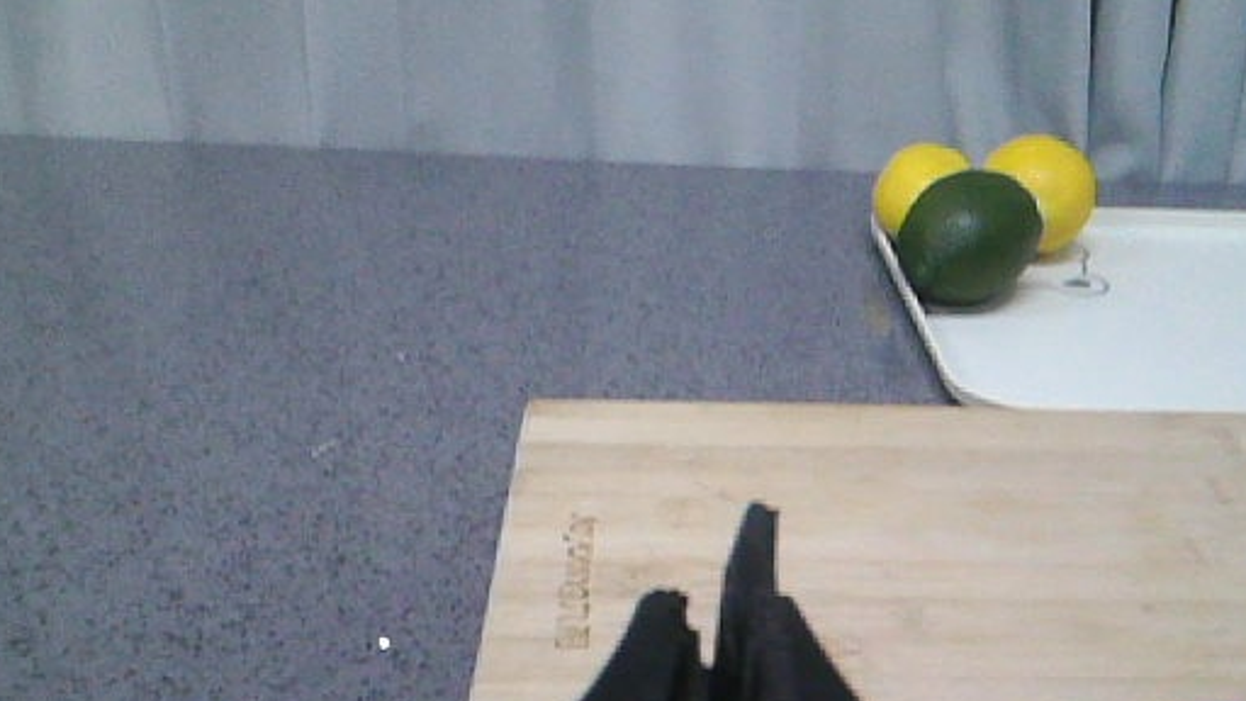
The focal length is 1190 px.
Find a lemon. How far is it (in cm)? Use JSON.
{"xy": [1050, 164], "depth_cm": 66.2}
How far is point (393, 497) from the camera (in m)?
0.443
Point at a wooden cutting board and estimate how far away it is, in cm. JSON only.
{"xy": [1023, 582], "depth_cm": 38.7}
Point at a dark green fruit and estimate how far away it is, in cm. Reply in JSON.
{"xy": [967, 237], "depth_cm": 59.1}
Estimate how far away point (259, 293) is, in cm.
60.2
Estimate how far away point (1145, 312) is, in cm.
63.3
